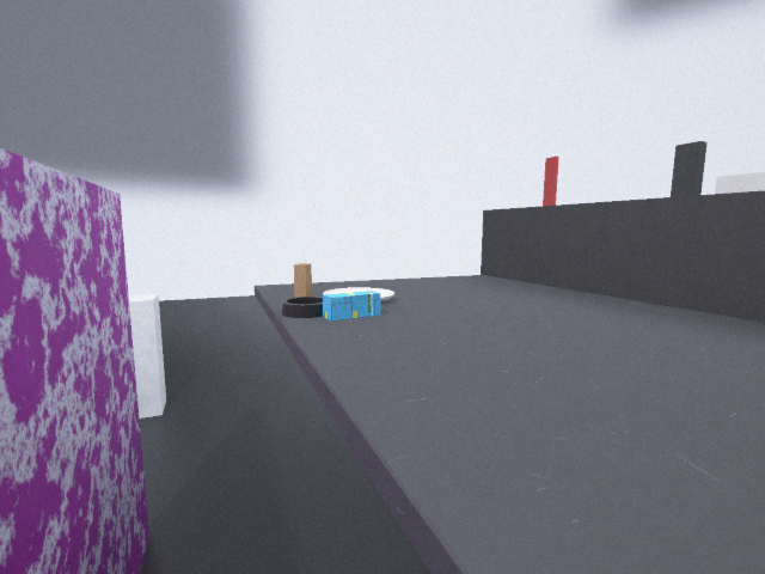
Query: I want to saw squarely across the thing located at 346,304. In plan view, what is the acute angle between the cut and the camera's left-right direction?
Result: 58 deg
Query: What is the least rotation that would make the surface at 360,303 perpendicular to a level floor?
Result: 0 deg
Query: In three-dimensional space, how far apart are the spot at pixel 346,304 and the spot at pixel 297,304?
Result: 9.3 cm
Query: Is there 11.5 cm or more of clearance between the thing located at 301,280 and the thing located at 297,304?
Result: No
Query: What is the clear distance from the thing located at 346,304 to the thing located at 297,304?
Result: 0.9 cm
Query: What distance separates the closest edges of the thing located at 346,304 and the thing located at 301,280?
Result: 15.0 cm
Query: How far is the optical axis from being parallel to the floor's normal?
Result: 82 deg
